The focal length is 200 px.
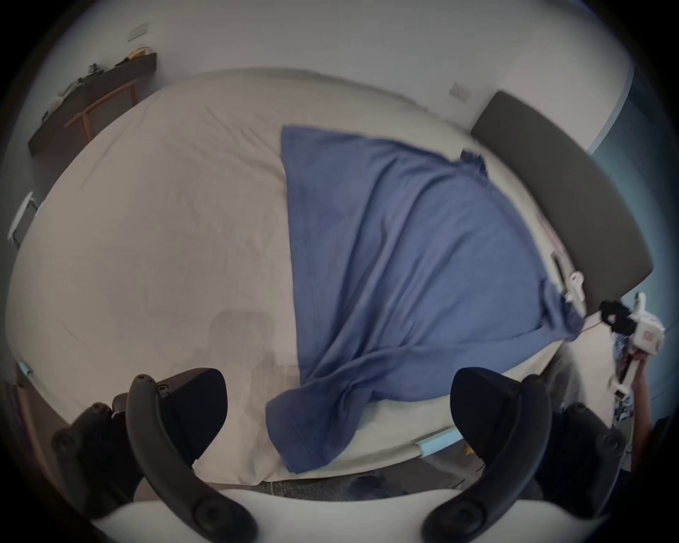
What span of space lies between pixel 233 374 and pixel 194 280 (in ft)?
0.296

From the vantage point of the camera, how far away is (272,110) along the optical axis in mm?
345

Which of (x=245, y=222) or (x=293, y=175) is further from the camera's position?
(x=293, y=175)

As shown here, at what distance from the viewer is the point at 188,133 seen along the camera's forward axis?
245 millimetres

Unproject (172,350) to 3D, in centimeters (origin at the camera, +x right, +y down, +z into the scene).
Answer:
(-14.0, 6.6, 12.2)

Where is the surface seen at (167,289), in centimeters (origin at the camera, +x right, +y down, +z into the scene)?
(-15.8, 1.6, 13.9)

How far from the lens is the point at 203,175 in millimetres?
207

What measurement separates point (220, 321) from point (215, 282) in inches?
1.39

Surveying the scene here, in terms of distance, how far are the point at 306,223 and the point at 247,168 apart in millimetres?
129

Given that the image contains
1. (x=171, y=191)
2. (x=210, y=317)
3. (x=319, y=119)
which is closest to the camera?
(x=210, y=317)

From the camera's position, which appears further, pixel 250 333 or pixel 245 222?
pixel 245 222

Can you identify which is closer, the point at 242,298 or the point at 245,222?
the point at 242,298

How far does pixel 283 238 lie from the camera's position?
19.5cm

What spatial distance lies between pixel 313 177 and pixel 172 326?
0.229m

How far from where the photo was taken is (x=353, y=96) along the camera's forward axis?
56.4cm

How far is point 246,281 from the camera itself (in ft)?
0.547

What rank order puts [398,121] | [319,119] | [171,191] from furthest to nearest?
1. [398,121]
2. [319,119]
3. [171,191]

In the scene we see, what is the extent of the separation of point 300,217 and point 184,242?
127 mm

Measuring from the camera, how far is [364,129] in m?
0.391

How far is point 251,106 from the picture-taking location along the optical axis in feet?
1.116

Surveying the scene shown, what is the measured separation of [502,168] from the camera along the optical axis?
77.1 centimetres

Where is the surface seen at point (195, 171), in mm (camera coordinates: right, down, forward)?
(-199, -138, 206)
